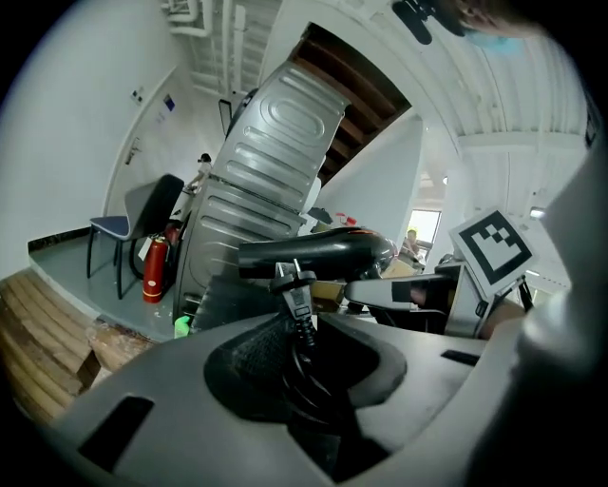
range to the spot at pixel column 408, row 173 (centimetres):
105.8
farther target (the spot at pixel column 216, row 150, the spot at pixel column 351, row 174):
spot at pixel column 216, row 150
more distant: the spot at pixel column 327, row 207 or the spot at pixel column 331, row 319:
spot at pixel column 327, row 207
